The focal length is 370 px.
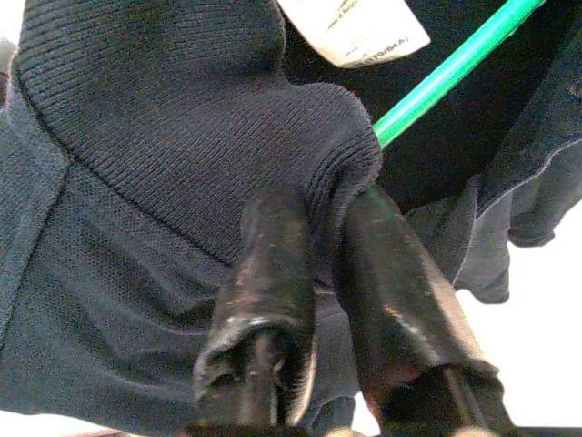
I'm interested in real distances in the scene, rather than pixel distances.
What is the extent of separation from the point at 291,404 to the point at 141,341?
0.278 ft

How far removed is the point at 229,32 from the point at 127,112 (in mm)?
33

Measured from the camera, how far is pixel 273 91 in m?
0.099

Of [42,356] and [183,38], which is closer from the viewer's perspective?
[183,38]

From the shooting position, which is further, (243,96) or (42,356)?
(42,356)

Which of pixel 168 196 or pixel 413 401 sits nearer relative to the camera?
pixel 413 401

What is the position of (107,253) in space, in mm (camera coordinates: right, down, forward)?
(-52, 11, 105)

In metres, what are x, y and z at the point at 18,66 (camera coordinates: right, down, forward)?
(-0.061, -0.033, 0.082)

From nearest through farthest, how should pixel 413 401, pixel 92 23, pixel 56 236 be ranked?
1. pixel 413 401
2. pixel 92 23
3. pixel 56 236

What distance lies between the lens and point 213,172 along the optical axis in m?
0.095

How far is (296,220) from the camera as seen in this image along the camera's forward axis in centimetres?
6.6

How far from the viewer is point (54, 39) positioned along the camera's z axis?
81 mm

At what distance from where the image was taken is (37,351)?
0.421 feet

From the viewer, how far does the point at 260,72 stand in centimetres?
10.3

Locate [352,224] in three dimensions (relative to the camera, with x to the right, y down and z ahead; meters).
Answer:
(0.012, 0.002, 0.070)

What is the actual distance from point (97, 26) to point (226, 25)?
30 millimetres

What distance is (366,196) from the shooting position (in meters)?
0.074

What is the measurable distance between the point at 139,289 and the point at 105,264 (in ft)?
0.040

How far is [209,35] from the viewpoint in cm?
9.4

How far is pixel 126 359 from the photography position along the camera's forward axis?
130 millimetres

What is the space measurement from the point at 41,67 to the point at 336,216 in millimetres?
73

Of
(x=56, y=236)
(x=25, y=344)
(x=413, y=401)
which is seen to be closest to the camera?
(x=413, y=401)

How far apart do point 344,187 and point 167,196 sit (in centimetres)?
4.6
